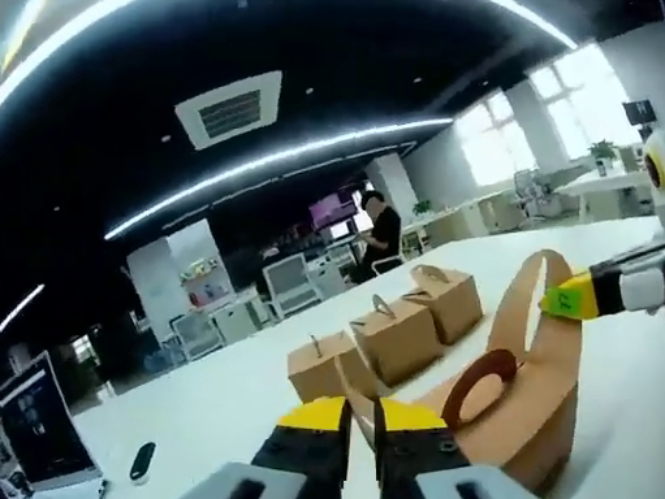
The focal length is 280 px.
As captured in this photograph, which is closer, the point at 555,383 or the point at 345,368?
the point at 555,383

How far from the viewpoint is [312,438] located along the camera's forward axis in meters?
0.07

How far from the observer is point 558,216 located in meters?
3.31

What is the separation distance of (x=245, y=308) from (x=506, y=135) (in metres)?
4.97

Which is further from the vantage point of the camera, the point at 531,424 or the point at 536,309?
the point at 536,309

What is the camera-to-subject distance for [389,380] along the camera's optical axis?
34.5 cm

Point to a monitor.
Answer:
(33, 417)

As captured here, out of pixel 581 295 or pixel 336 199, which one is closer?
pixel 581 295

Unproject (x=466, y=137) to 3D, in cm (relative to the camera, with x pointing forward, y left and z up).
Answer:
(469.6, -260.2, 231.5)

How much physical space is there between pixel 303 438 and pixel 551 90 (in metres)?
5.03

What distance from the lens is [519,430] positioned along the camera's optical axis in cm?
10.0

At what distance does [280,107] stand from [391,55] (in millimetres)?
1303

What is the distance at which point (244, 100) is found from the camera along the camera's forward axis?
6.994ft

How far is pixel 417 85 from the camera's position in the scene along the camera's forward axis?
3129 mm

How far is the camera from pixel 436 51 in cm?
236.6

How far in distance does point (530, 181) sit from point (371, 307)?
4.38 meters

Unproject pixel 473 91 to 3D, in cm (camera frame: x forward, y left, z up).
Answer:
(364.5, -227.6, 275.3)

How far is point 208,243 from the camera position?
3.89 meters

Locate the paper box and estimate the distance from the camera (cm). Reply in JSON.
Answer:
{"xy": [510, 389], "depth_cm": 13.7}
